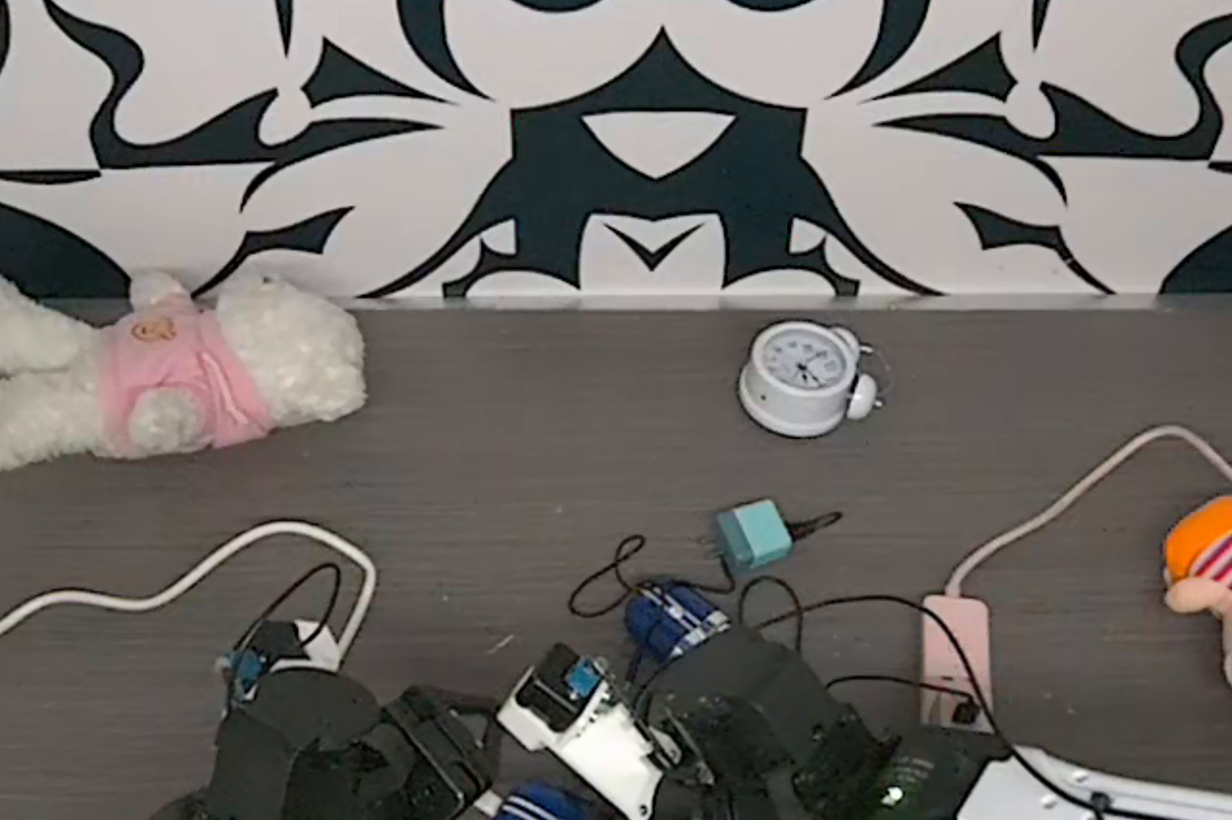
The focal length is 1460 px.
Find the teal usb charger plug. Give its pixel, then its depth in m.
(757, 532), 1.051 m
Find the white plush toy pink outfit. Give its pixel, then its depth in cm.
(29, 385), 103.3 cm
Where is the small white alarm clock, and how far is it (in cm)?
(797, 376), 112.6 cm
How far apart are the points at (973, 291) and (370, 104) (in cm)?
53.4
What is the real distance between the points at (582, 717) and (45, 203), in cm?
71.2
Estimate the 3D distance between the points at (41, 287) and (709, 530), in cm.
54.2
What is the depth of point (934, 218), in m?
1.21
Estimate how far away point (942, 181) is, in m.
1.17
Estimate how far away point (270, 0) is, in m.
1.04
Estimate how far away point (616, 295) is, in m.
1.26
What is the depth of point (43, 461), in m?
1.04
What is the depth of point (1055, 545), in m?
1.08
